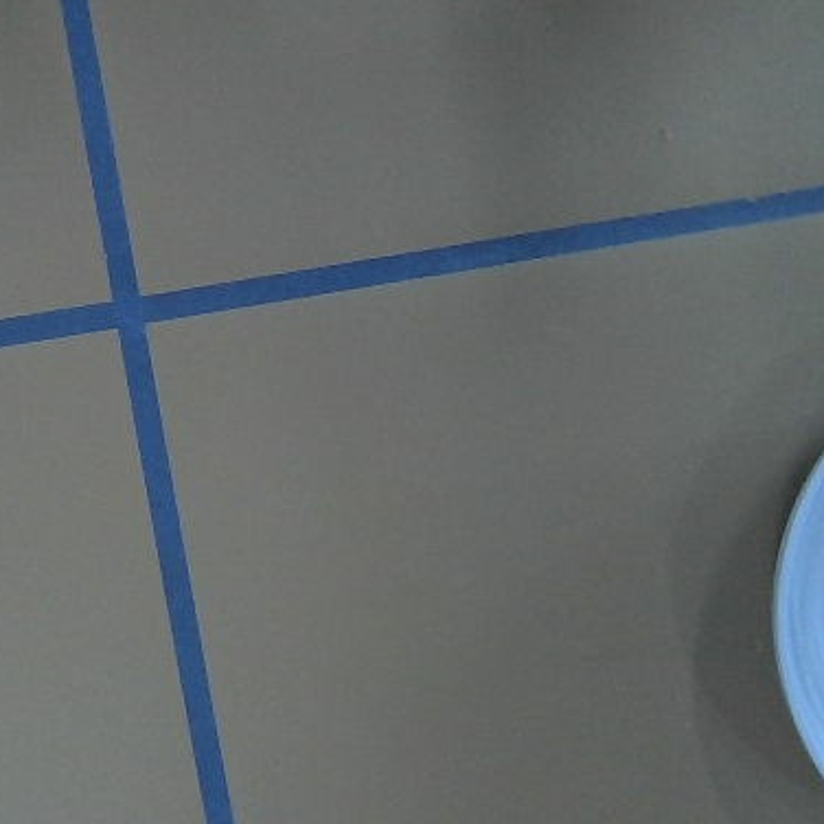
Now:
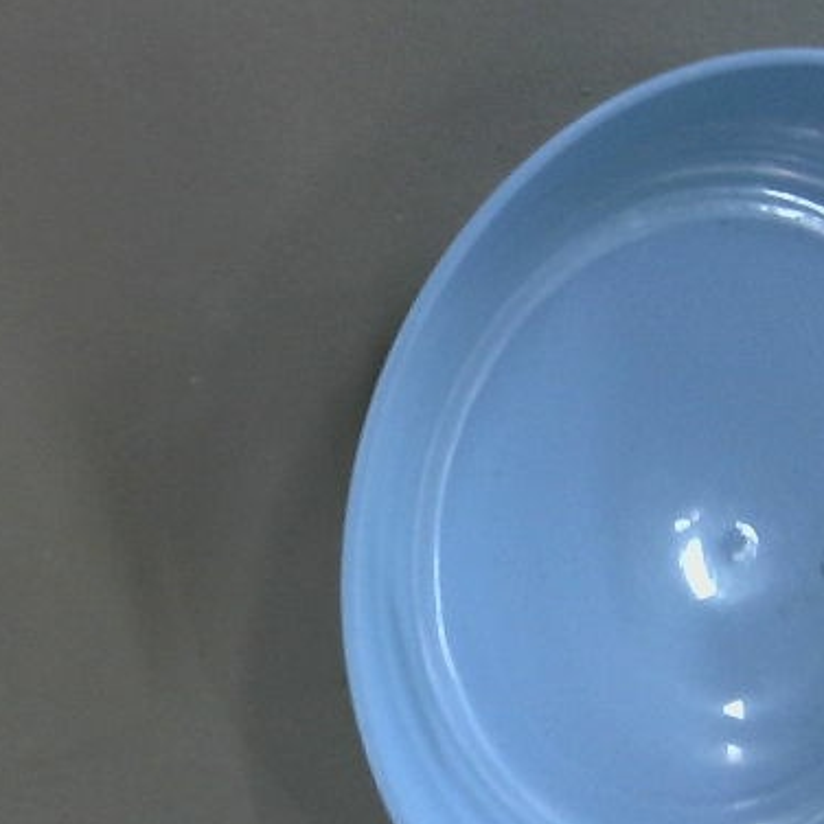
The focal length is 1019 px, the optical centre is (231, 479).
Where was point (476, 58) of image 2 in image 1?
out of view
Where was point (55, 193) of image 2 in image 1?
[727, 347]
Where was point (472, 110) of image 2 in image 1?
out of view
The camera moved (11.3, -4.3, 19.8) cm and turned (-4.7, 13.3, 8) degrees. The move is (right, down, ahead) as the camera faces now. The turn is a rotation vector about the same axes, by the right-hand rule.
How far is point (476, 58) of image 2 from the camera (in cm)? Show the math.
Same point in image 1: out of view, so can't triangulate
Depth ~ 20.8 cm
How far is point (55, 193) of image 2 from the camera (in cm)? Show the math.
Same point in image 1: (727, 347)
Lens distortion: small
Without the rotation = (727, 347) rotated by (4.7, -13.3, -8) degrees = (439, 226)
Disparity in x = 439 - 55 = 384 px
Pixels from centre = 439 - 231 = 208 px
Depth = (focal length * move right - pixels from centre * move ahead) / disparity = (1019 * 11.3 - 208 * 19.8) / 384 = (11514.7 - 4118.4) / 384 = 7396.3 / 384 = 19.3 cm
